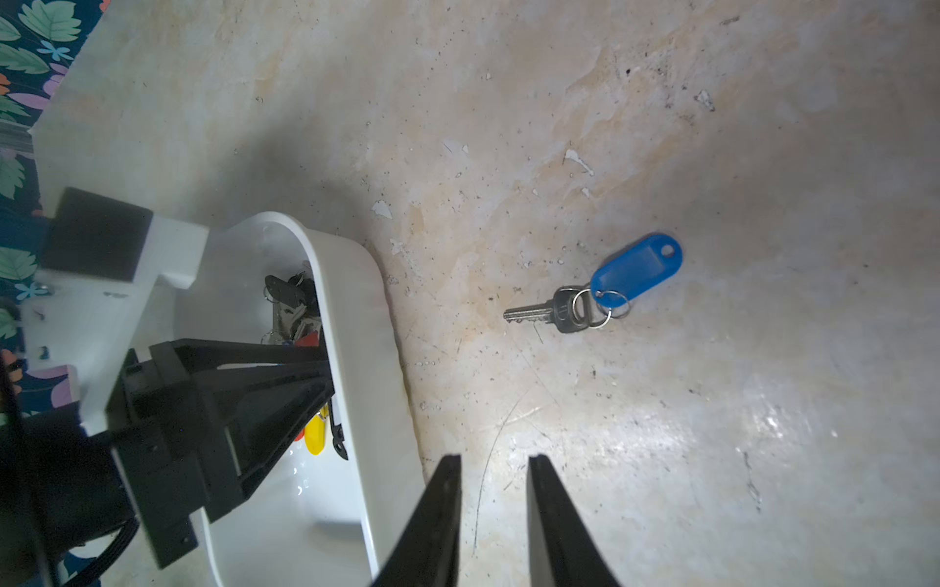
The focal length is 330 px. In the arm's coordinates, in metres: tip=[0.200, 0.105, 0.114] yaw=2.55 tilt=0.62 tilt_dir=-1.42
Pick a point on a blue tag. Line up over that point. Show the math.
Blue tag: pixel (647, 263)
Going straight down, the gripper lands at: (562, 378)
Gap right in the image ≈ 0.044 m
Gap up in the image ≈ 0.062 m
Image right, in the arm's axes = (cos(yaw), sin(yaw)) = (cos(2.55), sin(2.55)) = (-0.830, 0.558)
Image up, in the arm's axes = (-sin(yaw), cos(yaw)) = (-0.558, -0.830)
Move = gap right × image right + gap up × image up = 0.044 × (-0.830, 0.558) + 0.062 × (-0.558, -0.830) = (-0.071, -0.027) m
New position = tip + move = (0.200, 0.105) + (-0.071, -0.027) = (0.129, 0.078) m
Distance to move = √((-0.071)² + (-0.027)²) = 0.076 m
Lined up before moving (within 0.02 m)? 0.076 ≥ 0.02, so no
